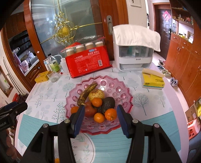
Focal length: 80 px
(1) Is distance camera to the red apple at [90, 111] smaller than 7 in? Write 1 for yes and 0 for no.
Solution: 0
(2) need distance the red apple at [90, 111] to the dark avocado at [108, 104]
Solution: about 2.8 in
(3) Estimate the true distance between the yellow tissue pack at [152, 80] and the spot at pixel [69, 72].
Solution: about 20.3 in
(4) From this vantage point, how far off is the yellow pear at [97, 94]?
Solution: about 12.6 in
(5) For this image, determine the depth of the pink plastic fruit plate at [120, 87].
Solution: about 13.3 in
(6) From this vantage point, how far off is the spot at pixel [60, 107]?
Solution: about 14.4 in
